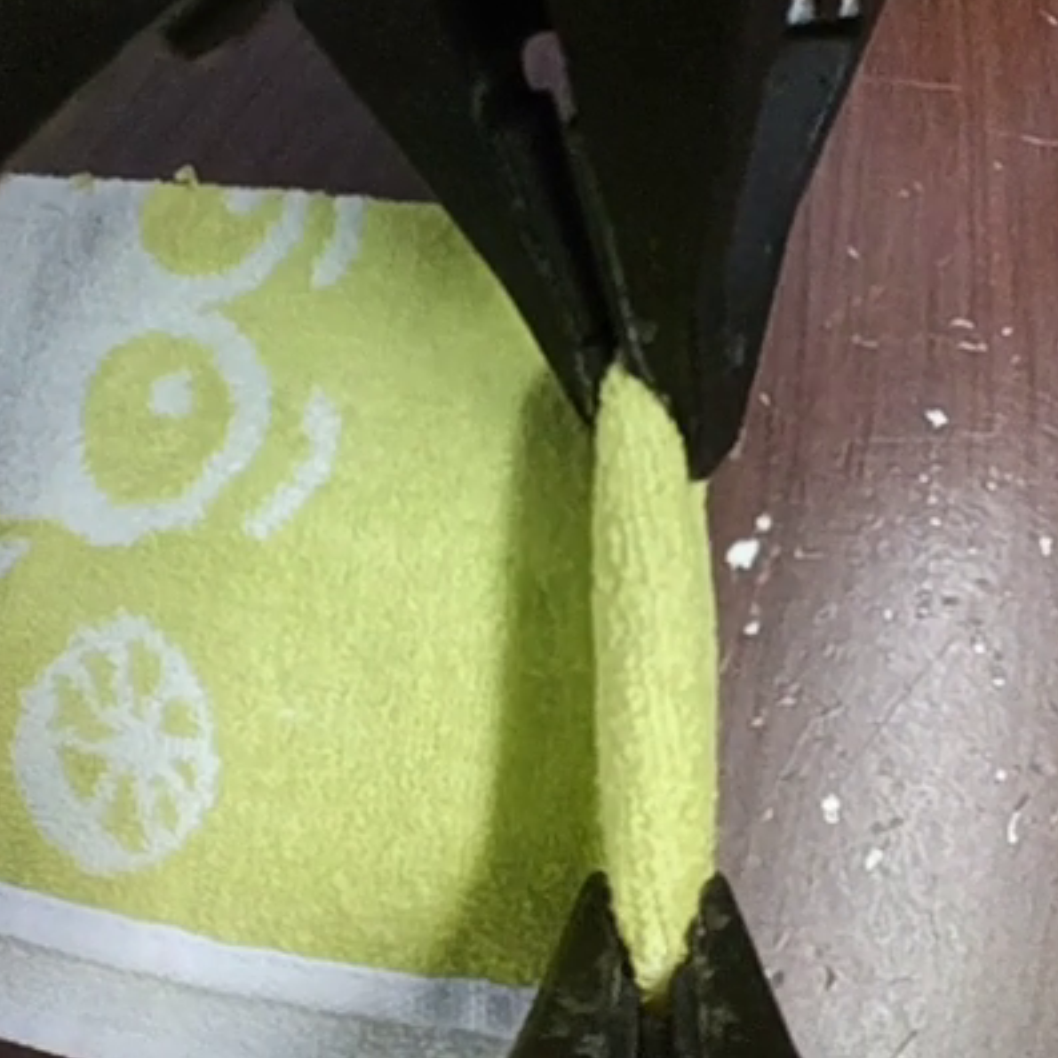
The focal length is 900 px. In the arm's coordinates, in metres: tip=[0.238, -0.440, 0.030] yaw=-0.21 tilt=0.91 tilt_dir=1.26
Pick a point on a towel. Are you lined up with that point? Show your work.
Towel: at (241, 656)
Where the gripper would land if lowered straight down: (636, 910)
Offset right in the image ~ -0.054 m
Offset up in the image ~ 0.029 m
Image right, in the arm's axes = (cos(yaw), sin(yaw)) = (cos(-0.21), sin(-0.21)) = (0.978, -0.208)
Image up, in the arm's axes = (-sin(yaw), cos(yaw)) = (0.208, 0.978)
Move = offset right * image right + offset up * image up = -0.054 * (0.978, -0.208) + 0.029 * (0.208, 0.978) = (-0.047, 0.040) m
Target = tip + move = (0.238, -0.440) + (-0.047, 0.040) = (0.191, -0.400) m
Length of the move = sqrt((-0.047)**2 + 0.040**2) = 0.062 m
Lined up (within 0.02 m)? 0.062 >= 0.02, so no
